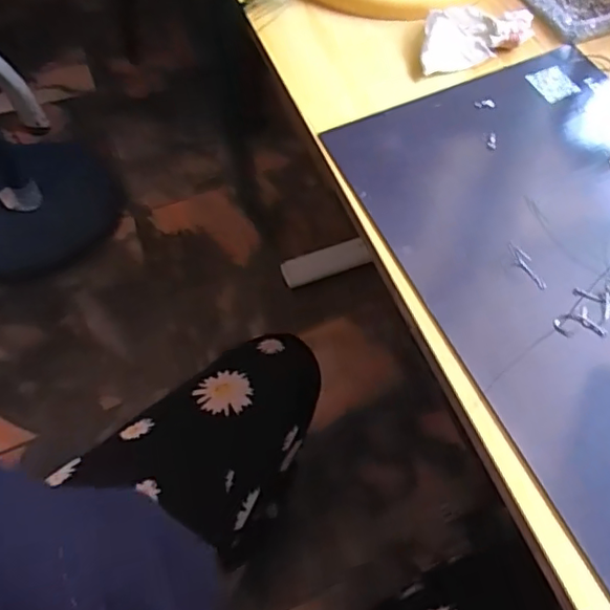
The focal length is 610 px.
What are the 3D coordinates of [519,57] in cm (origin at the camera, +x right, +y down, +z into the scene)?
(14.7, -17.1, 38.4)

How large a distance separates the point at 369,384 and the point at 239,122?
70.6 cm

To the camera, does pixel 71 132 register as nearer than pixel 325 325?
No

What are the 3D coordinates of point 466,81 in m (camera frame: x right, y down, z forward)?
(0.108, -0.150, 0.381)

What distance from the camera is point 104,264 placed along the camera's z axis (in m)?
1.282

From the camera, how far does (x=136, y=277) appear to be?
4.137ft

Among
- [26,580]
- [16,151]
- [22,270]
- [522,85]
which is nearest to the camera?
[26,580]

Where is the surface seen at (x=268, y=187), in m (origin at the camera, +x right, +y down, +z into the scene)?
(-0.077, -0.262, 1.330)

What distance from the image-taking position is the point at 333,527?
1.068m

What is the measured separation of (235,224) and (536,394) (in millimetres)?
1156

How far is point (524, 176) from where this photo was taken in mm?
338

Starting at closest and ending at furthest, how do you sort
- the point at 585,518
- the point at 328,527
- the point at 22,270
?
the point at 585,518 < the point at 328,527 < the point at 22,270

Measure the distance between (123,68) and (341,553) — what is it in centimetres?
120.3

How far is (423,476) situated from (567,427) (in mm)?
817

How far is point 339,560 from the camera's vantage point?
106.1 centimetres

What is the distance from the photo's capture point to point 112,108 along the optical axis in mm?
1475

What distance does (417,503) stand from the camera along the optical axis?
105.0 cm

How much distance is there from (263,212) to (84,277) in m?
0.371

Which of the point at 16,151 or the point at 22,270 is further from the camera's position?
the point at 16,151

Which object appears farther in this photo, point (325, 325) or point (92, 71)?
point (92, 71)

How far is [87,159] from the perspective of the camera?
51.90 inches

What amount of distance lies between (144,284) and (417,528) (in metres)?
0.674

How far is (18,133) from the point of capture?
57.65 inches
